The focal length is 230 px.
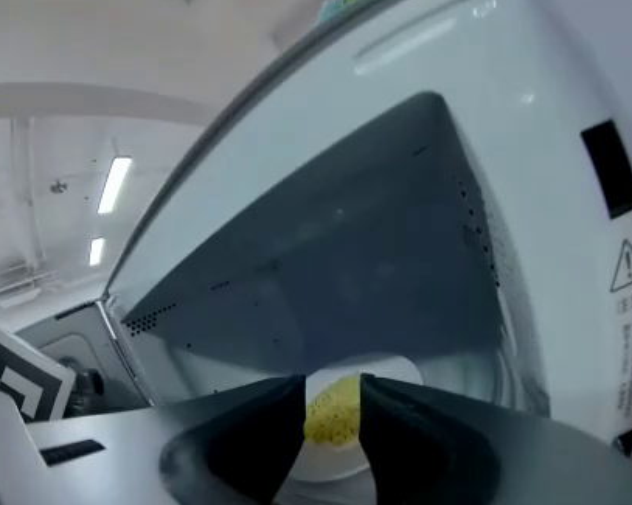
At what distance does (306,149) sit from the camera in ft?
0.21

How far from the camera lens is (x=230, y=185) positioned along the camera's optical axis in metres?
0.08

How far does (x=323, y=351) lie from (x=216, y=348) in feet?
0.57

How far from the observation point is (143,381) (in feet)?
0.61

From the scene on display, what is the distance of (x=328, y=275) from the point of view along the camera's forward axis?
0.37m

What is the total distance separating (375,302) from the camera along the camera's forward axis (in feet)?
1.12

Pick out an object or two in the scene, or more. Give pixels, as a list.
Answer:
- food (333,410)

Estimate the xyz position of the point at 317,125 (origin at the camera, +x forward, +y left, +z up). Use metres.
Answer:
(0.062, 0.000, 0.036)

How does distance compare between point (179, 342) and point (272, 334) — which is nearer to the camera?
point (179, 342)

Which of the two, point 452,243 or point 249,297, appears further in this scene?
point 249,297

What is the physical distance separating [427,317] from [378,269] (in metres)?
0.10

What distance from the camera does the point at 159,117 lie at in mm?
1207

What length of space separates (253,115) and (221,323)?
28.6cm

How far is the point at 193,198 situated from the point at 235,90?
210.7 centimetres

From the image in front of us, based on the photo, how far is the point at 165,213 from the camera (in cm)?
10.0

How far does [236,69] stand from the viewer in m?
1.79

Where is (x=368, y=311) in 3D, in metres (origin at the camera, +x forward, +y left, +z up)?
(0.349, -0.081, -0.092)

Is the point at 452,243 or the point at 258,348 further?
the point at 258,348
